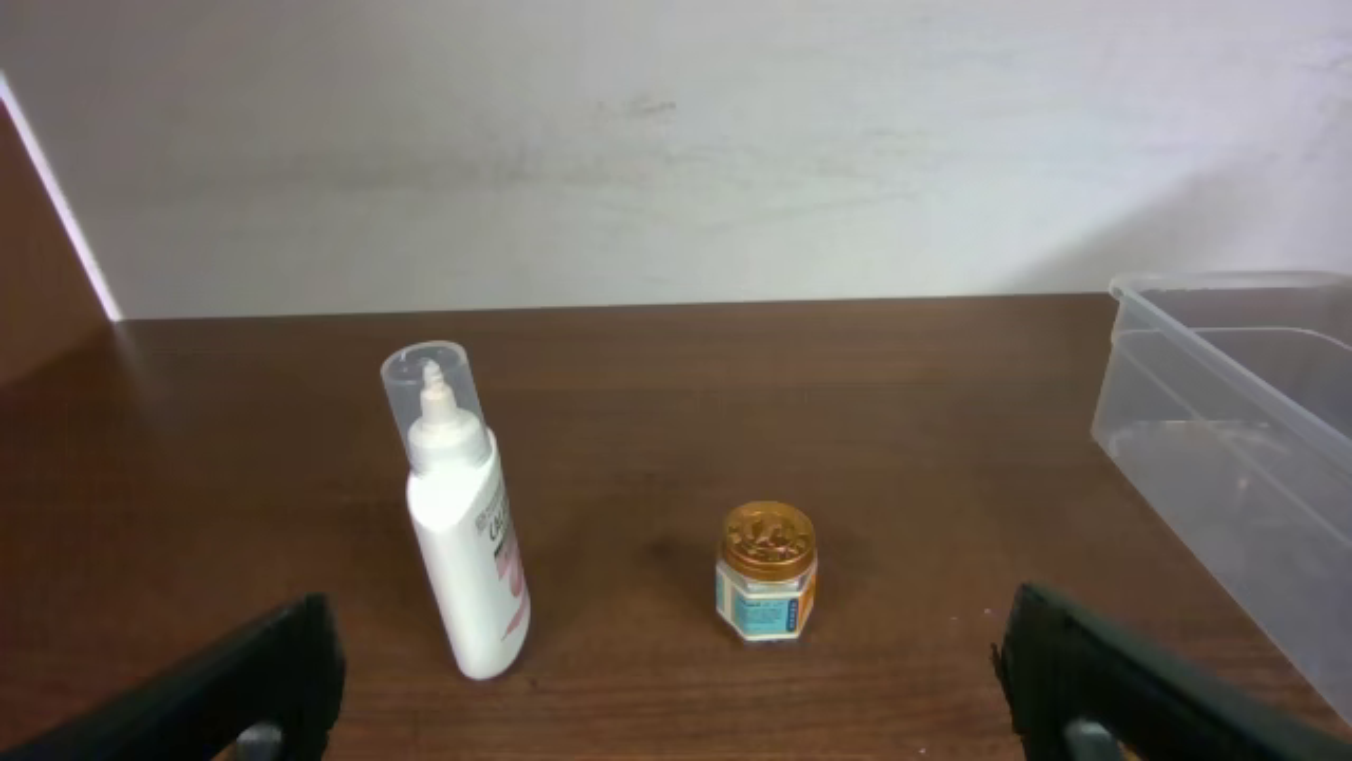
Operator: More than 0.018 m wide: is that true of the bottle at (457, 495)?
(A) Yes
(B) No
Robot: (A)
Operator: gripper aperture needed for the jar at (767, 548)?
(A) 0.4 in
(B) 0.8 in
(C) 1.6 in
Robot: (C)
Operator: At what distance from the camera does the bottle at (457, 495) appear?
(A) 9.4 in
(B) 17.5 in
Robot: (A)
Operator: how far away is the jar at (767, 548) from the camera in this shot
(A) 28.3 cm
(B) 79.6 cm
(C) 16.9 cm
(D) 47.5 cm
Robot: (A)
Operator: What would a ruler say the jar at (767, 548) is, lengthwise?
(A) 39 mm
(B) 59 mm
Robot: (B)
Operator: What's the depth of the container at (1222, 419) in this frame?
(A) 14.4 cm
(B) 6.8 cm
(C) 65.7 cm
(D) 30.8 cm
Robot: (D)
